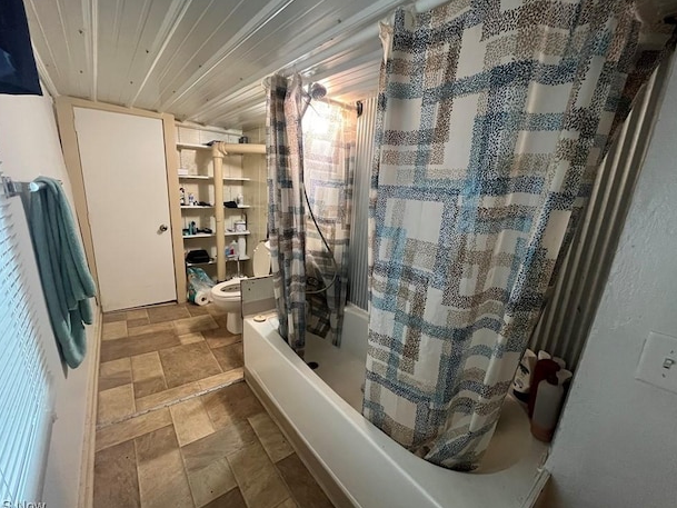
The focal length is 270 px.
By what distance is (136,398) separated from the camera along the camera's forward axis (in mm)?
1797

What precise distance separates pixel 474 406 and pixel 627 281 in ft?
1.99

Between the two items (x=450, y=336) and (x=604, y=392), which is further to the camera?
(x=450, y=336)

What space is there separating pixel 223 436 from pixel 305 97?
6.80 feet

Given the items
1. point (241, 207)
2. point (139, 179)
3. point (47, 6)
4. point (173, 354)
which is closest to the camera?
point (47, 6)

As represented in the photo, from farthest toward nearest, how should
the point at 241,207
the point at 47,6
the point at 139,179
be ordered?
the point at 241,207, the point at 139,179, the point at 47,6

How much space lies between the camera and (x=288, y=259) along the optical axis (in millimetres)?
1744

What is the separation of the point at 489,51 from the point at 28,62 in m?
1.22

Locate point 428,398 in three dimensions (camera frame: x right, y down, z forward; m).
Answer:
(0.34, 0.54, 1.03)

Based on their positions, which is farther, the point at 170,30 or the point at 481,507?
the point at 170,30

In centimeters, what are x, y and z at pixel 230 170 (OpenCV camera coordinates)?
(-143, -110, 355)

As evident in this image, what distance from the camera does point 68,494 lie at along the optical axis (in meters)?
1.01

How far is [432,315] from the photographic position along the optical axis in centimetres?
94

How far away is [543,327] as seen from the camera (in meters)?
1.24

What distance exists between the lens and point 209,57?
1.53m

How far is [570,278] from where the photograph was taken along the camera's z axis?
1.14 meters

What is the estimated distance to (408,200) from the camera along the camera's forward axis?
987 millimetres

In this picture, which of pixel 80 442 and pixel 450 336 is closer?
pixel 450 336

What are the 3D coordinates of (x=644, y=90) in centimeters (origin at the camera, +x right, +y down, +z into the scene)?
(100, -53, 91)

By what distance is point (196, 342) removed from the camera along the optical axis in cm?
245

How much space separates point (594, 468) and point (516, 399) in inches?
25.5

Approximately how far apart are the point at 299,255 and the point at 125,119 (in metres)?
2.36

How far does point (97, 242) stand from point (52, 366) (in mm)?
2175
